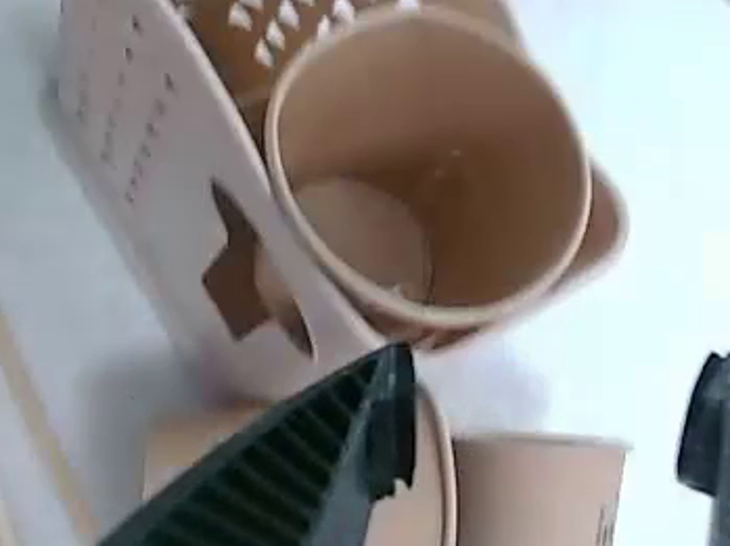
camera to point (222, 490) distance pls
About 0.103 m.

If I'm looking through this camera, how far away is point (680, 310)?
About 0.414 m.

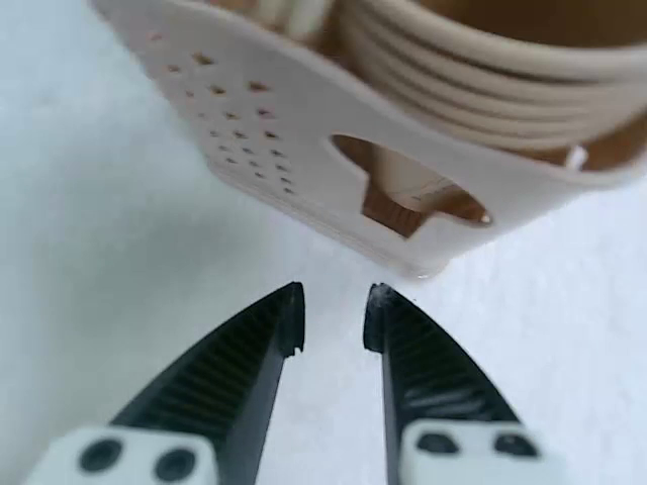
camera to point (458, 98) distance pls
About 0.077 m.

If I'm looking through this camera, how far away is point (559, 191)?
About 0.093 m.

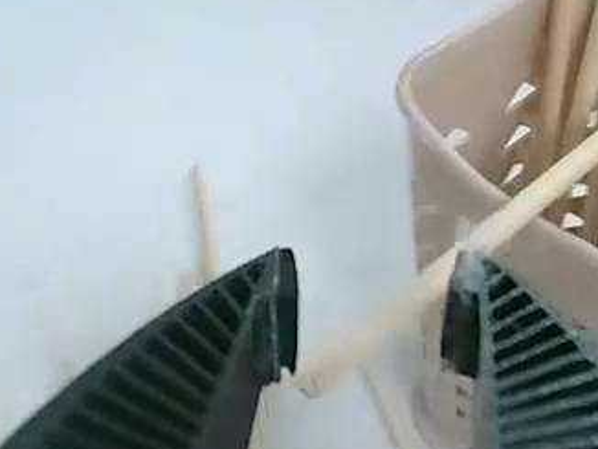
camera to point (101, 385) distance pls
About 0.103 m.

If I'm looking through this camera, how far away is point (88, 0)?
About 0.532 m.

